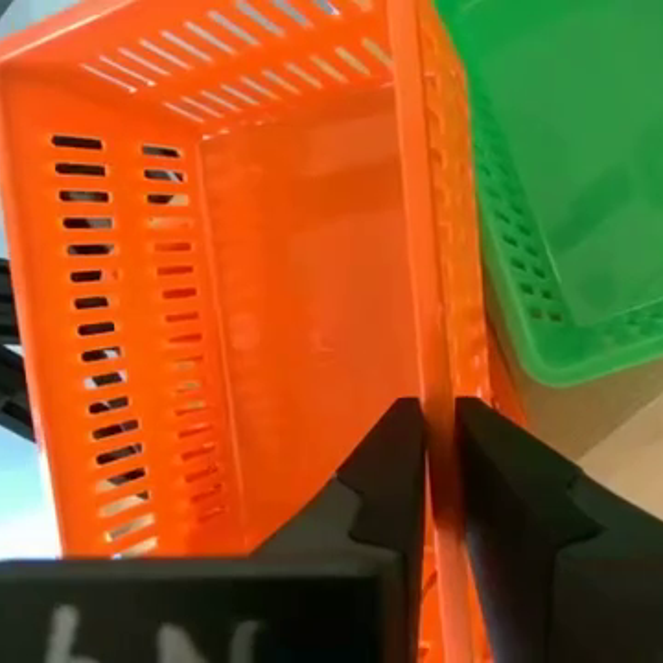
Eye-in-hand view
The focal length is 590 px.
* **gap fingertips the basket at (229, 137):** 0.13 meters
